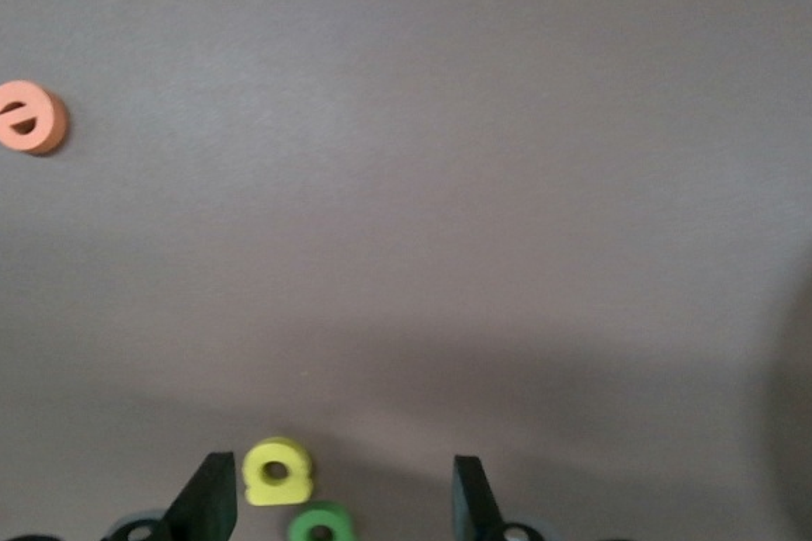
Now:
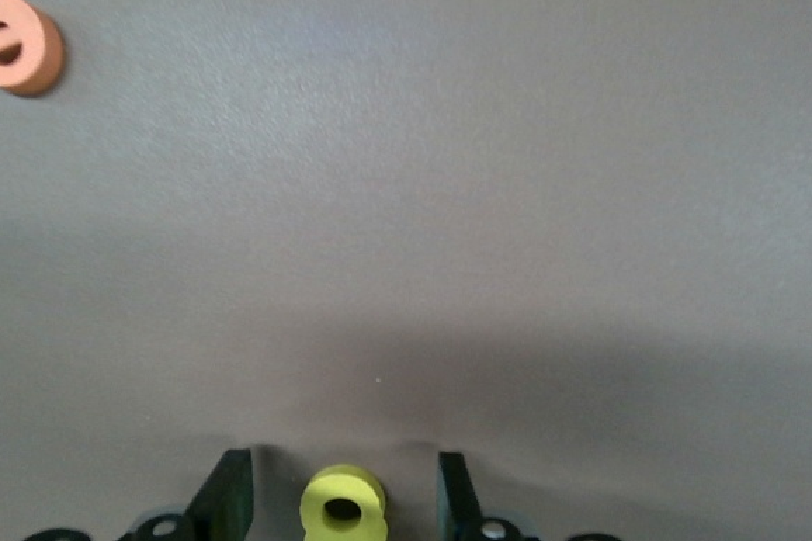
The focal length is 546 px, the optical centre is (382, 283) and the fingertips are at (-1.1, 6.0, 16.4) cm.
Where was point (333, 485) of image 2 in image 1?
[269, 451]
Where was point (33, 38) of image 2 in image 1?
[44, 113]
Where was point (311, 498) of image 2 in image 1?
[252, 460]
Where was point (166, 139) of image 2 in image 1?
[154, 178]
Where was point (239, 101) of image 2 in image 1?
[223, 141]
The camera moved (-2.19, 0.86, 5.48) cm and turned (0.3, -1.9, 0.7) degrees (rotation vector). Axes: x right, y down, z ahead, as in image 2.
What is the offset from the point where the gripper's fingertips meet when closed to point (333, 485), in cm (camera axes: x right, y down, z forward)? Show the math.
In image 1: (269, 451)
Lens distortion: small
Without the rotation = (269, 451) rotated by (-0.3, 1.9, -0.7) degrees = (290, 454)
Disparity in x = 290 − 333 = -43 px
Pixels from centre = 290 − 382 = -92 px
Depth = (focal length × move right − pixels from centre × move ahead) ÷ disparity = (546 × (-2.19) − (-92) × 5.48) ÷ (-43) = (-1195.74 − (-504.16)) ÷ (-43) = -691.58 ÷ (-43) = 16.1 cm
Right of the camera = (x − centre x) × depth ÷ focal length = (333 − 382) × 16.1 ÷ 546 = -1.4 cm
Down from the camera = (y − centre y) × depth ÷ focal length = (485 − 283) × 16.1 ÷ 546 = 6.0 cm
Offset = (right, down, depth) − fingertips = (-1.4, 6.0, 16.1) − (-1.1, 6.0, 16.4) = (-0.3, 0.0, -0.3) cm
If I closed now, would that point be between the fingertips? yes
